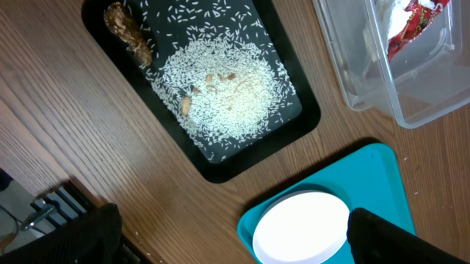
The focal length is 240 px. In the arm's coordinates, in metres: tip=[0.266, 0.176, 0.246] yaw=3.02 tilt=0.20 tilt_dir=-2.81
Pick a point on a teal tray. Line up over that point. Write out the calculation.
Teal tray: pixel (361, 178)
Where the gripper would land: (203, 92)
Gap right in the image ≈ 0.279 m
Gap up in the image ≈ -0.165 m
Image right, in the arm's axes = (cos(yaw), sin(yaw)) = (cos(3.02), sin(3.02)) = (-0.993, 0.121)
Image up, in the arm's axes = (-sin(yaw), cos(yaw)) = (-0.121, -0.993)
Move = gap right × image right + gap up × image up = 0.279 × (-0.993, 0.121) + (-0.165) × (-0.121, -0.993) = (-0.257, 0.198) m
New position = tip + move = (0.266, 0.176) + (-0.257, 0.198) = (0.009, 0.374) m
Distance to move = √((-0.257)² + 0.198²) = 0.324 m
Lined up before the move (within 0.02 m)? 0.324 ≥ 0.02, so no
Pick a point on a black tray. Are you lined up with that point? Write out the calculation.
Black tray: pixel (217, 172)
Where the gripper would land: (203, 92)
Gap right in the image ≈ 0.017 m
Gap up in the image ≈ -0.123 m
Image right, in the arm's axes = (cos(yaw), sin(yaw)) = (cos(3.02), sin(3.02)) = (-0.993, 0.121)
Image up, in the arm's axes = (-sin(yaw), cos(yaw)) = (-0.121, -0.993)
Move = gap right × image right + gap up × image up = 0.017 × (-0.993, 0.121) + (-0.123) × (-0.121, -0.993) = (-0.002, 0.124) m
New position = tip + move = (0.266, 0.176) + (-0.002, 0.124) = (0.264, 0.300) m
Distance to move = √((-0.002)² + 0.124²) = 0.124 m
Lined up (within 0.02 m)? 0.124 ≥ 0.02, so no
